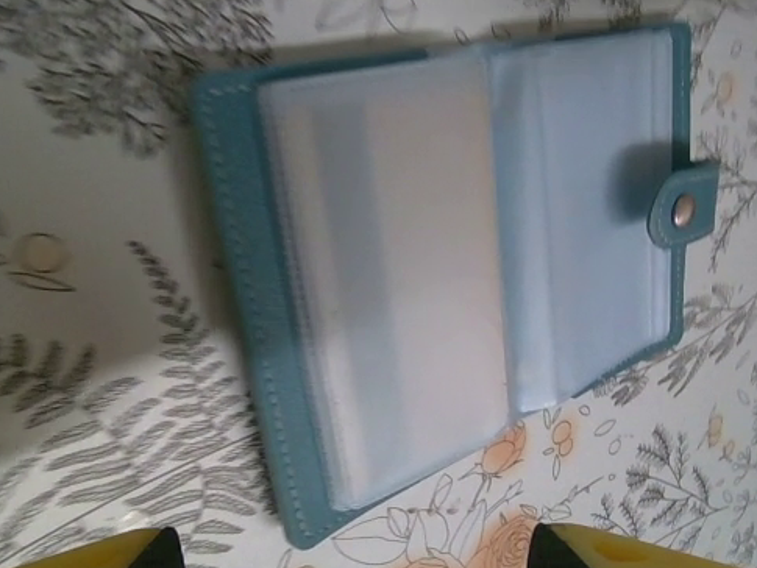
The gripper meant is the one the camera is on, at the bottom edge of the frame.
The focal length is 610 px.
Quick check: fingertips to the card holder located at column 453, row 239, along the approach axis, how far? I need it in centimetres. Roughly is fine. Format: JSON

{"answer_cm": 7}

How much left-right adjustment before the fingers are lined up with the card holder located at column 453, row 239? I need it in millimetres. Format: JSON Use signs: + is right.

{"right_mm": 23}

